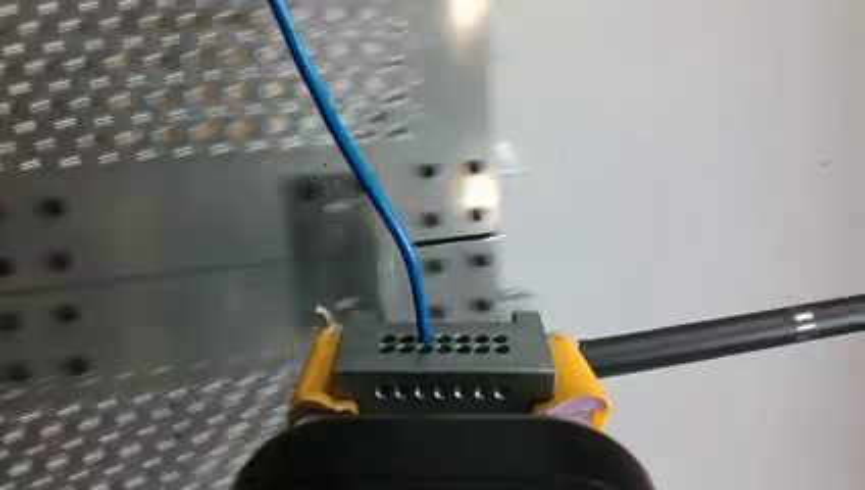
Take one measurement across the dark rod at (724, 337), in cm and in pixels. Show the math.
Physical span ≈ 2.6 cm
Edge pixels: (721, 319), (727, 353)
Span in the image = √((727 - 721)² + (353 - 319)²) = 35 px
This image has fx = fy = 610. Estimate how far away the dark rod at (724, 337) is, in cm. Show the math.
Distance = focal length · physical span / span in the image = 610 · 2.6 / 35 = 45.3 cm
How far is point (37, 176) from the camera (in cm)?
33.9
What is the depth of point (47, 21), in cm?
33.0
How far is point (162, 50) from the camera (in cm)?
34.4
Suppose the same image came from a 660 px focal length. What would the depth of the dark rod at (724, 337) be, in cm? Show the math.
Distance = focal length · physical span / span in the image = 660 · 2.6 / 35 = 49.0 cm
